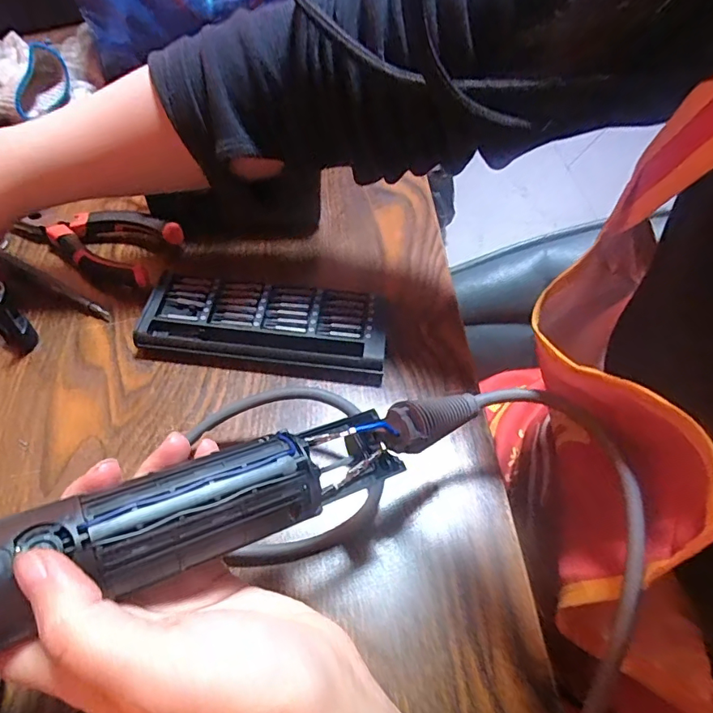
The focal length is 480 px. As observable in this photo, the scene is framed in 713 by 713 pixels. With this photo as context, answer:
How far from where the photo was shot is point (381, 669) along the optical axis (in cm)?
19.4

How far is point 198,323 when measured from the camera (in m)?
0.297

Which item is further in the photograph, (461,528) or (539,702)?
(461,528)

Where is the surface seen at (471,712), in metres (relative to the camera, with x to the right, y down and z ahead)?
(0.046, 0.146, 0.187)

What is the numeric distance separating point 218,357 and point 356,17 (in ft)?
0.602

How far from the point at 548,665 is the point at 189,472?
0.175 metres

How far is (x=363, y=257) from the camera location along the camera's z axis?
37.0cm

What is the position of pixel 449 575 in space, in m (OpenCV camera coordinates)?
(0.043, 0.106, 0.224)

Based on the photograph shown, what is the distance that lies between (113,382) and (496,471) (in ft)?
0.758

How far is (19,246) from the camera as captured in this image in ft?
1.170

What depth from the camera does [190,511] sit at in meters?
0.140

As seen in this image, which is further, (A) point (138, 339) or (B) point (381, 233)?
(B) point (381, 233)

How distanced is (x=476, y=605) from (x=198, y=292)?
246mm

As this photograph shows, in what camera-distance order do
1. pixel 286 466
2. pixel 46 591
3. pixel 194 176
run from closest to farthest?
pixel 46 591 < pixel 286 466 < pixel 194 176

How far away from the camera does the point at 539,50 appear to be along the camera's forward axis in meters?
0.210

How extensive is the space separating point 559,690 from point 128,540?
0.189 meters

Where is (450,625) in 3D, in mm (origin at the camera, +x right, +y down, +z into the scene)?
(41, 122, 210)

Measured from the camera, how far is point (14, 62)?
476 mm

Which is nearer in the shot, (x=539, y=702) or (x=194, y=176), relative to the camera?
(x=539, y=702)

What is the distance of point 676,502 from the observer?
0.208m

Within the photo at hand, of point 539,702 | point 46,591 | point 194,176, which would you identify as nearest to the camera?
point 46,591

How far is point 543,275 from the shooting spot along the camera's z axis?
58.6cm

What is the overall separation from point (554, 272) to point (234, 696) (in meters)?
0.569
